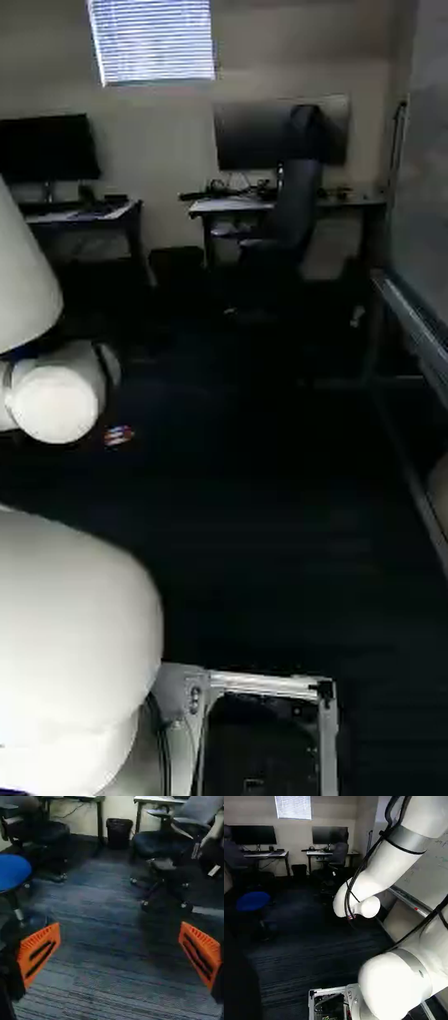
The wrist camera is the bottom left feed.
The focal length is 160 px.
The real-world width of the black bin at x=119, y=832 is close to 1 ft.
